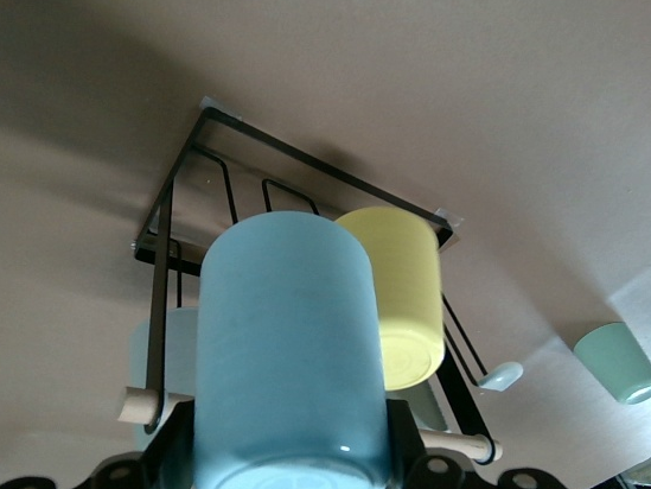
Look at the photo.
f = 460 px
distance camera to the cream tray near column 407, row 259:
No cream tray in view
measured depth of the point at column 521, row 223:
43.1 cm
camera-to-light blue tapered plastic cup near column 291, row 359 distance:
12.4 cm
